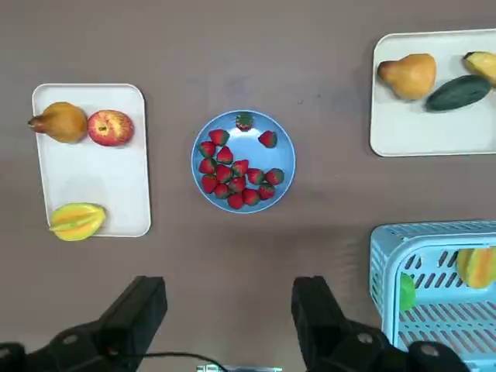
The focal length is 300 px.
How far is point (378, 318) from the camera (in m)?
0.65
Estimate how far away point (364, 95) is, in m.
0.56
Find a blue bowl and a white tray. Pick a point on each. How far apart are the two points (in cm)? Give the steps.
Blue bowl: at (243, 143), depth ≈ 58.4 cm
White tray: at (83, 172), depth ≈ 61.1 cm
Offset in the image plane ≈ 33.4 cm
Depth offset = 61.1 − 58.4 = 2.7 cm
Distance = √(offset in the image plane² + depth offset²) = √(33.4² + 2.7²) = 33.5 cm
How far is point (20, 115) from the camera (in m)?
0.59
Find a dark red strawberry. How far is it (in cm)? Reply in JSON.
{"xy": [267, 139], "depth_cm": 56.7}
